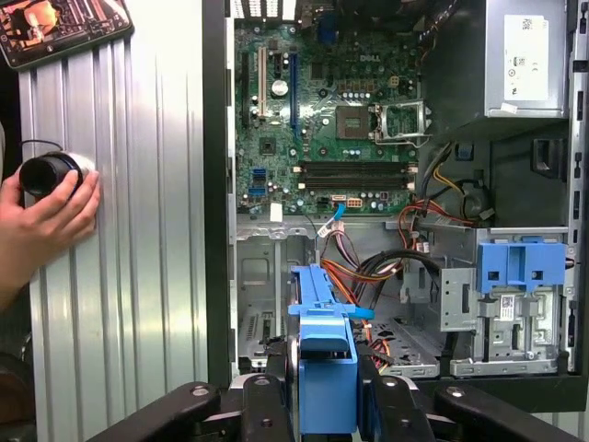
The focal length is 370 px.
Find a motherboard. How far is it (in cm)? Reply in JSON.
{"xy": [329, 119], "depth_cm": 47.3}
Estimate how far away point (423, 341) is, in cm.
43.3
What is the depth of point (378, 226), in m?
0.49
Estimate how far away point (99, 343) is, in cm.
48.3
